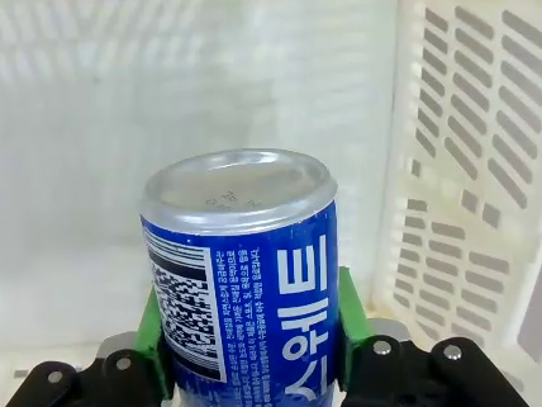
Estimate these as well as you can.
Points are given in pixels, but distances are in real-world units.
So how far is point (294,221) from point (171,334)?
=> approximately 4.6 centimeters
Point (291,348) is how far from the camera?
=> approximately 11.1 centimeters
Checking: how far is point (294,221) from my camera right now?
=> approximately 10.0 centimeters
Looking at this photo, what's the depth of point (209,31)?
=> approximately 22.7 centimeters
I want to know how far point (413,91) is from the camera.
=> approximately 25.7 centimeters
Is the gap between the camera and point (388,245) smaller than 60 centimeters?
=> yep
